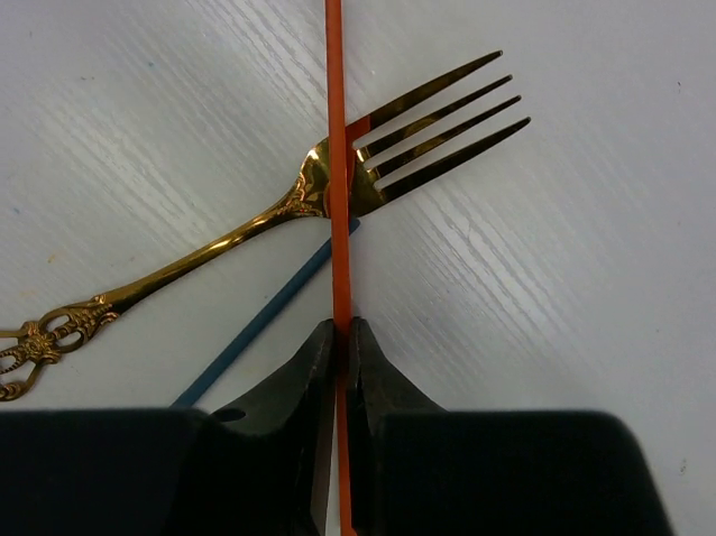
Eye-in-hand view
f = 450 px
The depth of the spot at (56, 249) is 14.3 cm.
The depth of the spot at (554, 229) is 14.1 cm.
Straight-line distance, the spot at (56, 249) to the spot at (554, 229): 16.1 cm.
distance from the spot at (64, 517) to the spot at (69, 275) is roughly 13.8 cm
The camera depth at the spot at (516, 27) is 12.8 cm.
